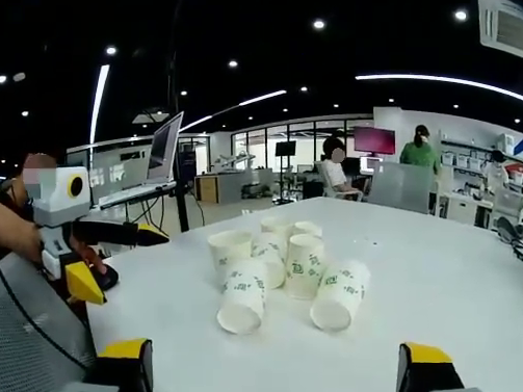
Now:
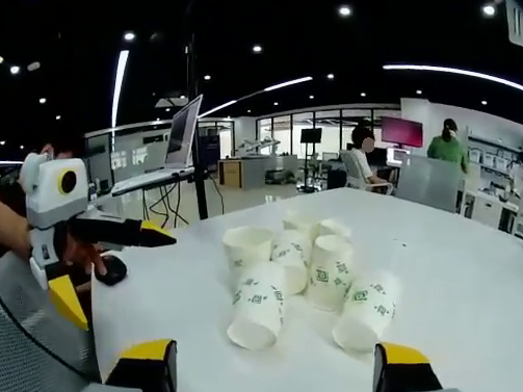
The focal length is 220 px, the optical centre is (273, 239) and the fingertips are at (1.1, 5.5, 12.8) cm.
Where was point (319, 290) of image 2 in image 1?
[296, 282]
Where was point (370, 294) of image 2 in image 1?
[339, 278]
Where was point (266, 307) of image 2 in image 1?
[250, 294]
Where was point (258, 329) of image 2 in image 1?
[244, 312]
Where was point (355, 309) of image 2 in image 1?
[327, 292]
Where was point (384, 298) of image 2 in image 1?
[352, 281]
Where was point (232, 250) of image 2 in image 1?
[217, 249]
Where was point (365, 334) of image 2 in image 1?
[338, 311]
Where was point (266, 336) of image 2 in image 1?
[252, 319]
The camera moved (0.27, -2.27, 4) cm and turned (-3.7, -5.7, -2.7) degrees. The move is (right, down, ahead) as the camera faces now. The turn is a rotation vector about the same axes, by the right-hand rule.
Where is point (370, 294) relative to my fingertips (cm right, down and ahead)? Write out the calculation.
Match in image 1: (339, 278)
Lens distortion: too large to triangulate
Depth by eye ≈ 21.1 cm
Right of the camera ≈ 10.3 cm
Down from the camera ≈ 5.8 cm
From the fingertips = (right, down, depth) - fingertips = (10.3, 5.8, 21.1) - (1.1, 5.5, 12.8) = (9.2, 0.3, 8.3) cm
Between the fingers? no
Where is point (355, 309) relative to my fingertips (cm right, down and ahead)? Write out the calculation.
Match in image 1: (327, 292)
Lens distortion: too large to triangulate
Depth by eye ≈ 20.3 cm
Right of the camera ≈ 8.2 cm
Down from the camera ≈ 7.0 cm
From the fingertips = (right, down, depth) - fingertips = (8.2, 7.0, 20.3) - (1.1, 5.5, 12.8) = (7.1, 1.5, 7.5) cm
Between the fingers? no
